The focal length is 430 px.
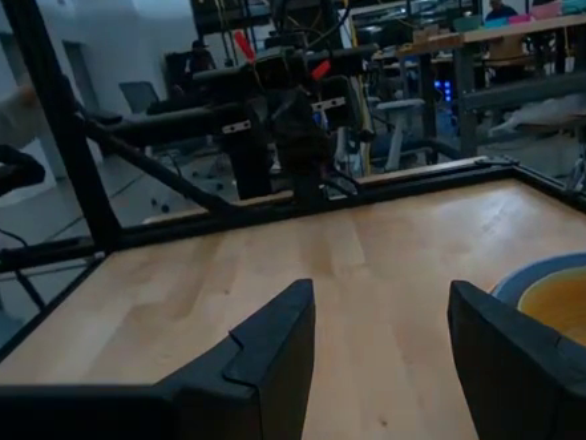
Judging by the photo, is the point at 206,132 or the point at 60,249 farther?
the point at 206,132

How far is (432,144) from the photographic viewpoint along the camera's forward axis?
2341 mm

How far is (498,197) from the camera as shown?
0.639 meters

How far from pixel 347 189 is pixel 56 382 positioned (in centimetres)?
51.5

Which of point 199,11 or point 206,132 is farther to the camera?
point 199,11

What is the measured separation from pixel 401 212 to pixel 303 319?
0.596m

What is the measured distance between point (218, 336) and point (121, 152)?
413 mm

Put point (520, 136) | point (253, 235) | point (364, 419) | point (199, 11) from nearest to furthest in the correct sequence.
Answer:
1. point (364, 419)
2. point (253, 235)
3. point (520, 136)
4. point (199, 11)

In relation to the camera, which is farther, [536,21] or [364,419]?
[536,21]

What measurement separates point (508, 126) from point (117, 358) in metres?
2.331

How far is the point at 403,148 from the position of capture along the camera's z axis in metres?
2.315

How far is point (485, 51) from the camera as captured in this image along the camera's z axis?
7.252 feet

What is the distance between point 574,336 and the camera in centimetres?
29.9

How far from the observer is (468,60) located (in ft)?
6.762

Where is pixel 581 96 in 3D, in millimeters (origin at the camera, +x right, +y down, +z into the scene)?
(1584, -682, 2220)

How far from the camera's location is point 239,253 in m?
0.632

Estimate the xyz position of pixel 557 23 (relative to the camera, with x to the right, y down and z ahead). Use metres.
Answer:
(1.176, -0.878, 1.809)

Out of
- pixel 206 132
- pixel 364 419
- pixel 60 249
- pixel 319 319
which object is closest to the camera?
pixel 364 419

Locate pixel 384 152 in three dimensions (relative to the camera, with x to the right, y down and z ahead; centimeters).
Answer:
(49.7, -36.5, 229.1)

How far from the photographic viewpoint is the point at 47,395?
0.039 meters

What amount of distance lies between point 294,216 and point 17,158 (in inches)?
21.22

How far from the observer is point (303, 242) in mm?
622

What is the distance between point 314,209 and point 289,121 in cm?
18.2
